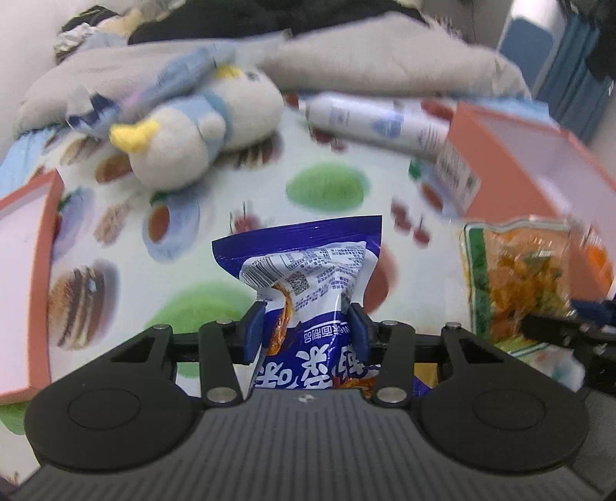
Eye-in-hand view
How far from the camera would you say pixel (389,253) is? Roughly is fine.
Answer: Roughly 29 centimetres.
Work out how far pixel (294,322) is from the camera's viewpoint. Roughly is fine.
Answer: I'd say 13 centimetres.
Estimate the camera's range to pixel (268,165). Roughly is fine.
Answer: Around 36 centimetres.
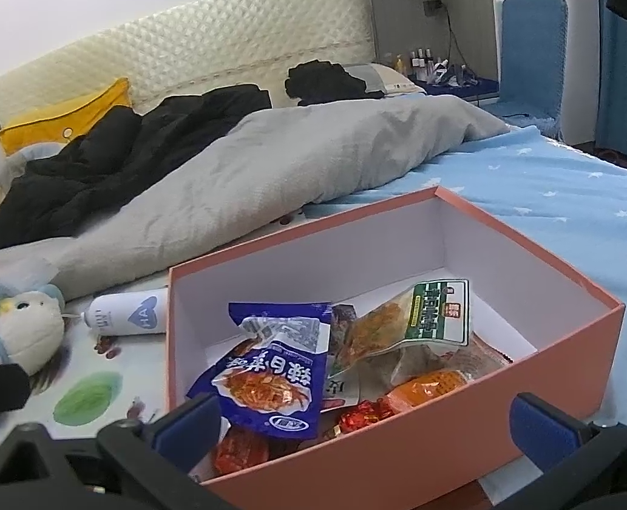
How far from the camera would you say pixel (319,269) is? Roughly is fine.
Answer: Roughly 53 centimetres.
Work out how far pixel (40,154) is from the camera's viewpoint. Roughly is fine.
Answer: I'd say 137 centimetres.
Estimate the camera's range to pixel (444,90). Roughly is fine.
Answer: Around 179 centimetres.
